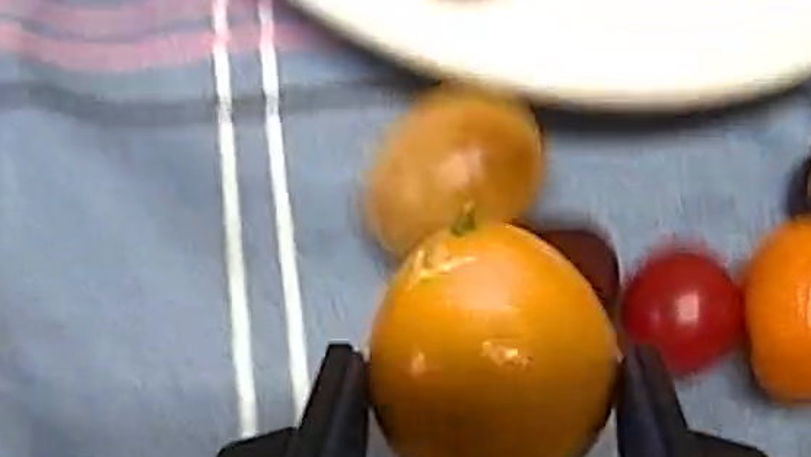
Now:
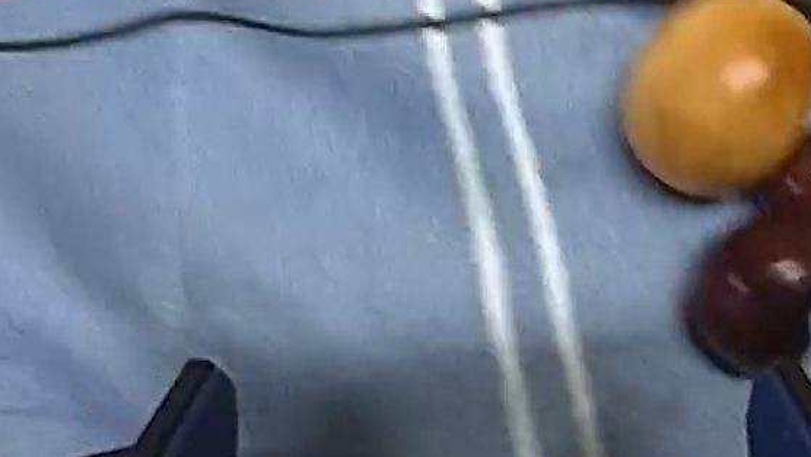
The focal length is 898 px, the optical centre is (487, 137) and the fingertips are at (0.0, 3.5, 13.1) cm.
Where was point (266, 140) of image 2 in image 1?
[70, 207]
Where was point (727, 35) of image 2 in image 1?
[442, 135]
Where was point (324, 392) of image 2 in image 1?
[95, 417]
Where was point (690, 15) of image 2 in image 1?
[422, 114]
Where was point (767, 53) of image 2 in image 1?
[477, 152]
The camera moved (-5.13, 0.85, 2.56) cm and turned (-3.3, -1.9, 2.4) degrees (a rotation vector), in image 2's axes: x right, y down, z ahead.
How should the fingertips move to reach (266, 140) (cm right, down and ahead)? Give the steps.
In image 1: (70, 207)
Lens distortion: too large to triangulate
Depth ≈ 19.1 cm
Right of the camera = (x - centre x) · depth / focal length = (266 - 487) · 19.1 / 898 = -4.7 cm
Down from the camera = (y - centre y) · depth / focal length = (140 - 137) · 19.1 / 898 = 0.1 cm
From the fingertips = (right, down, depth) - fingertips = (-4.7, 0.1, 19.1) - (0.0, 3.5, 13.1) = (-4.7, -3.4, 6.0) cm
If I closed now, would that point be between the fingertips? no
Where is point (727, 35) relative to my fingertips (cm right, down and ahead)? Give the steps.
In image 1: (442, 135)
Lens distortion: small
Without the rotation = (442, 135) rotated by (3.3, 1.9, -2.4) degrees = (471, 85)
Parallax in x = 471 - 727 = -256 px
Pixels from centre = 471 - 487 = -16 px
Depth = (focal length · move right - pixels from centre · move ahead) / parallax = (898 · (-5.13) - (-16) · 2.56) / (-256) = (-4606.74 - (-40.96)) / (-256) = -4565.78 / (-256) = 17.8 cm
Right of the camera = (x - centre x) · depth / focal length = (727 - 487) · 17.8 / 898 = 4.8 cm
Down from the camera = (y - centre y) · depth / focal length = (35 - 137) · 17.8 / 898 = -2.0 cm
From the fingertips = (right, down, depth) - fingertips = (4.8, -2.0, 17.8) - (0.0, 3.5, 13.1) = (4.8, -5.5, 4.7) cm
If I closed now, would that point be between the fingertips? no
